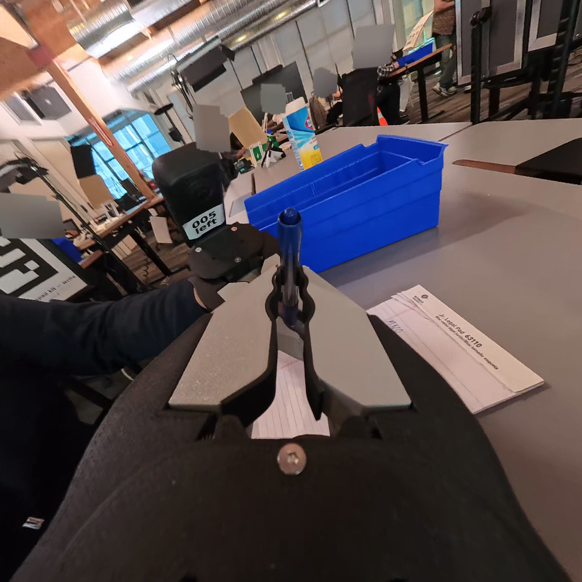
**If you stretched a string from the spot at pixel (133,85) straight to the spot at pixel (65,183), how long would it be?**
2.39 m

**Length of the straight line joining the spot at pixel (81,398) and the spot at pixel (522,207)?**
2.44 m

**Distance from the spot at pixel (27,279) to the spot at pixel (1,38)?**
5.16 m

